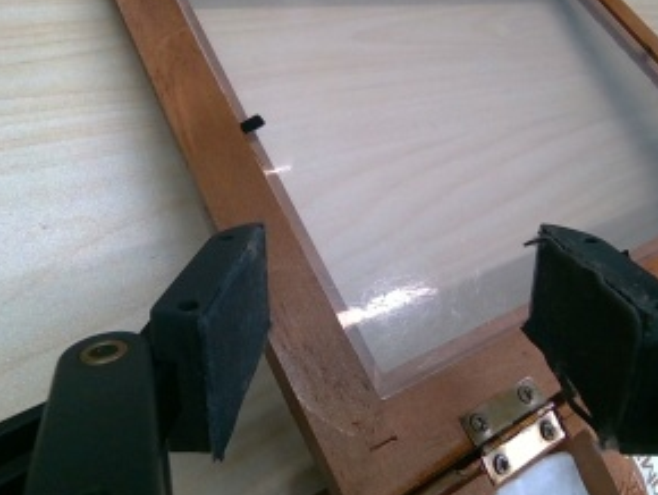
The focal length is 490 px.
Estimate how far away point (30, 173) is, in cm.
13.6
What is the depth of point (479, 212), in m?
0.201
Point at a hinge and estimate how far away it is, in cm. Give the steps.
Location: (511, 425)
Edge pixels: (495, 399), (531, 459)
Size in pixels = √((531 - 495)² + (459 - 399)²) = 70 px
Physical size ≈ 1.5 cm
Depth = focal length · physical size / size in pixels = 490 · 1.5 / 70 = 10.5 cm
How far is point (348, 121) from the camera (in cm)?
19.0
